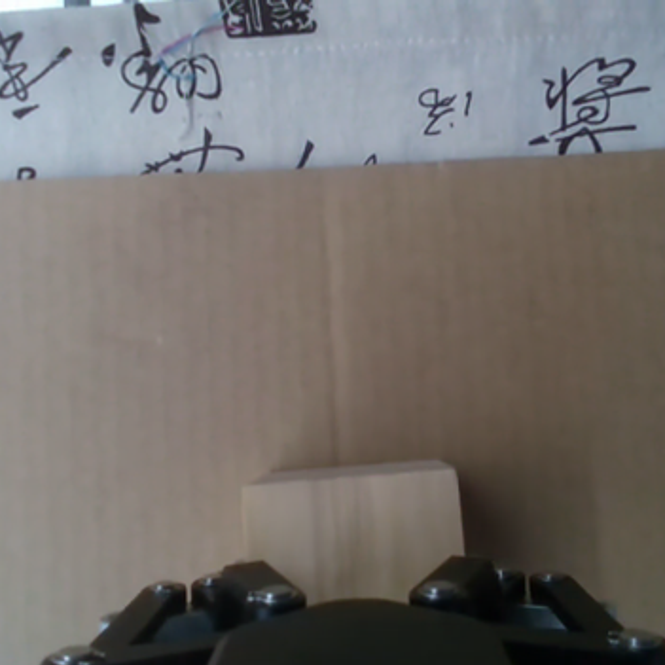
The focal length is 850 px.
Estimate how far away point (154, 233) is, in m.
0.296
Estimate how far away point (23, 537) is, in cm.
28.5
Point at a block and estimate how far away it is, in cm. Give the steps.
Location: (353, 527)
Edges: (244, 542), (461, 527)
Apparent size = sqrt((461 - 244)^2 + (542 - 527)^2) = 218 px
Physical size: about 5.5 cm
Distance = focal length * physical size / apparent size = 850 * 5.5 / 218 = 21.4 cm
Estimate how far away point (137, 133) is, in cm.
30.3
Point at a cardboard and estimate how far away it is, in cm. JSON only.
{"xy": [656, 332], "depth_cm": 29.2}
